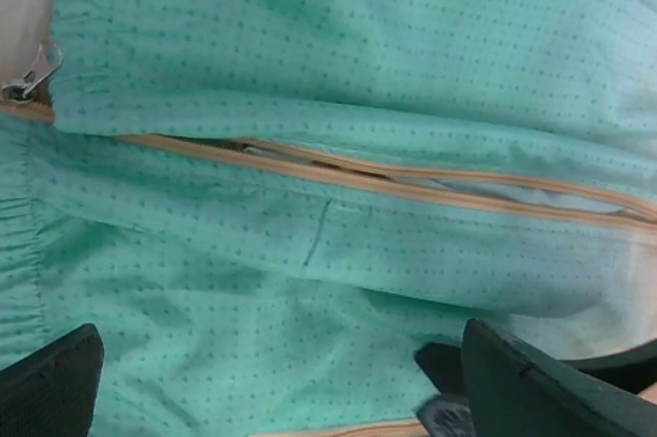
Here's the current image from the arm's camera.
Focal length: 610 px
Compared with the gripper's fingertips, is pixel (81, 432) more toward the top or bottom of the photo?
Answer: Bottom.
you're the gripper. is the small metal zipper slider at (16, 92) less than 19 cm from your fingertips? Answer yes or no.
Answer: Yes.
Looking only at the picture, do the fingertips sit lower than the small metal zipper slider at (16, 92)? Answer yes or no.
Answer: Yes.
